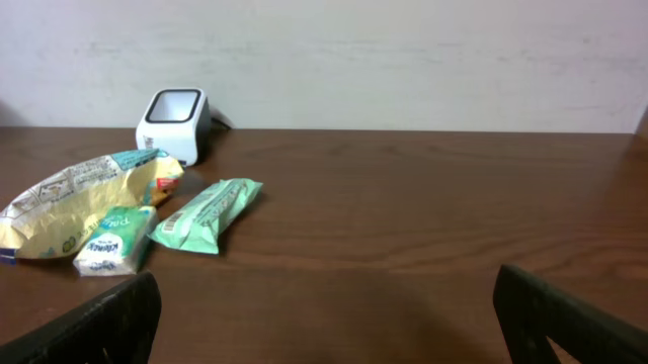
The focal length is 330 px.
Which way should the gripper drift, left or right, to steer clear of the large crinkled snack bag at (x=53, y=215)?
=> right
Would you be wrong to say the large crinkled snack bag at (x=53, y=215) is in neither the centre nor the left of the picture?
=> yes
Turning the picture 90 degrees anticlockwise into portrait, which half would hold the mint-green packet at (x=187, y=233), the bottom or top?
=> bottom
